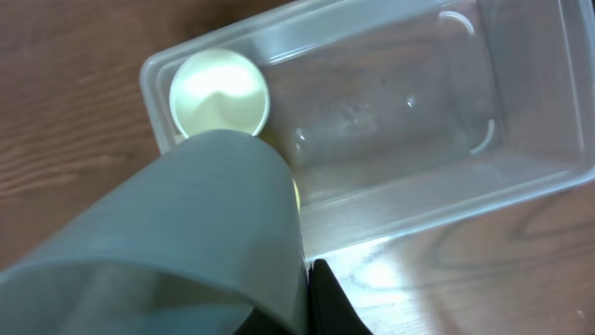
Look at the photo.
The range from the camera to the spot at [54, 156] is 33.4 centimetres.
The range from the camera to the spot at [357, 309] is 35.4 centimetres.
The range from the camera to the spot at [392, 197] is 32.9 centimetres.
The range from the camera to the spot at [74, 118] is 32.6 centimetres.
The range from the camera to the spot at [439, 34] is 30.0 centimetres.
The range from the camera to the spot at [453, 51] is 30.2 centimetres.
